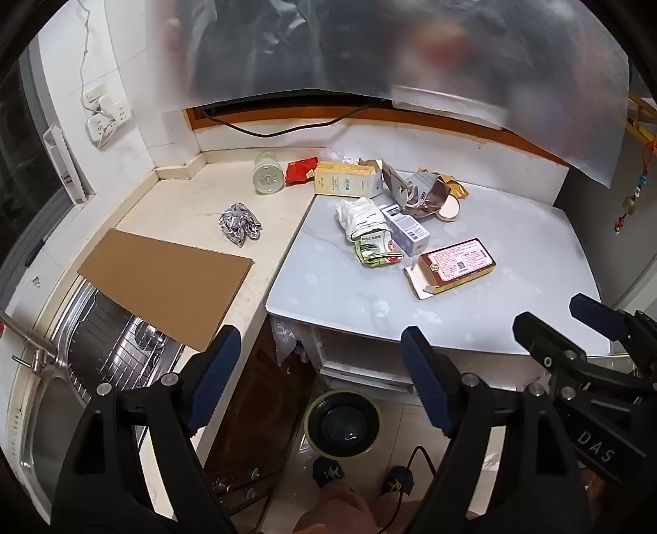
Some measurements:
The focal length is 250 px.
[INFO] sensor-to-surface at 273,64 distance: 0.394 meters
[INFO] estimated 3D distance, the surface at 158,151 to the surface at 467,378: 0.927 meters
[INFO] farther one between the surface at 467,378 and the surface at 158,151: the surface at 158,151
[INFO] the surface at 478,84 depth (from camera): 0.323 meters
